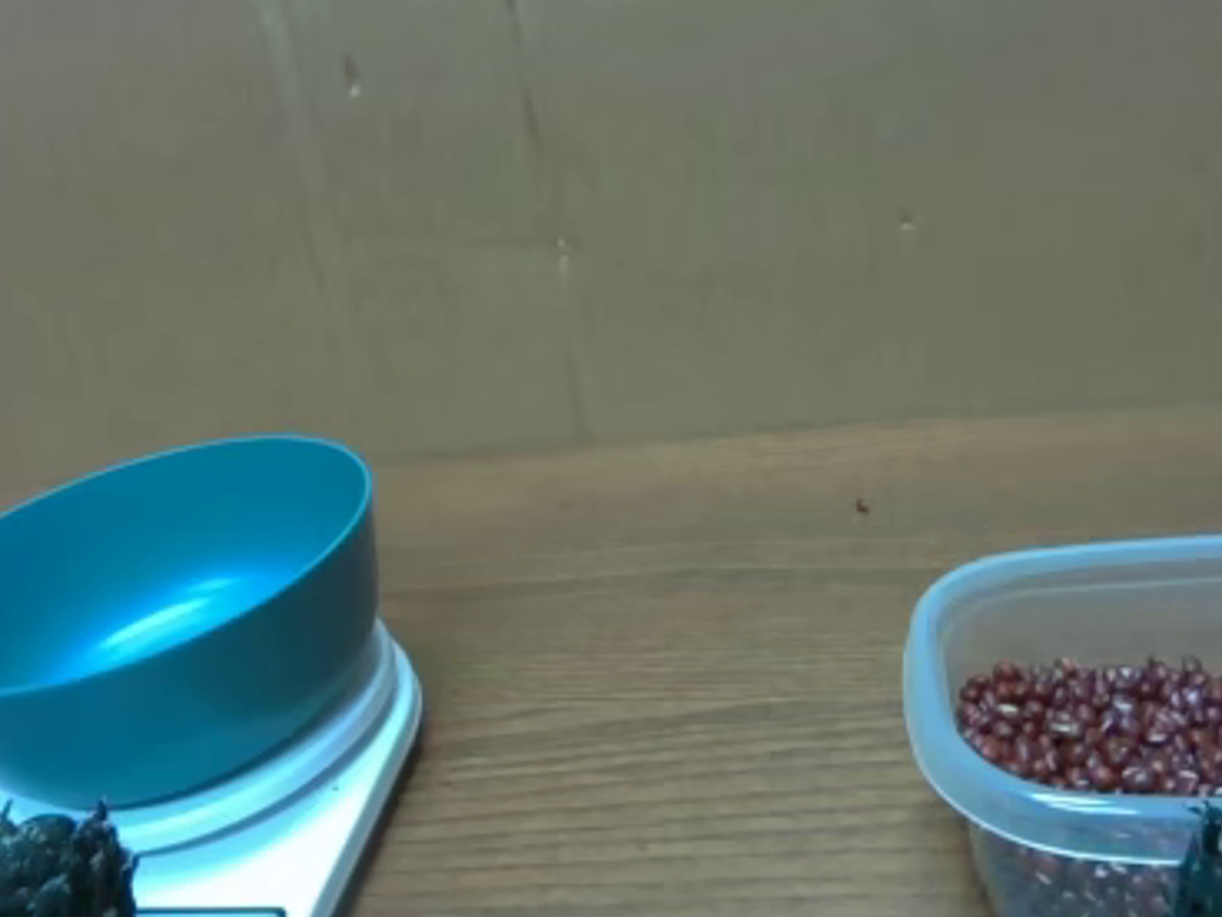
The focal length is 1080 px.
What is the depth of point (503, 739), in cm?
40.9
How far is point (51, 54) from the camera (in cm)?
60.2
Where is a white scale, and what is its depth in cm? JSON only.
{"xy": [247, 848], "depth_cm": 34.2}
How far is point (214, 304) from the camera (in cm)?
65.2
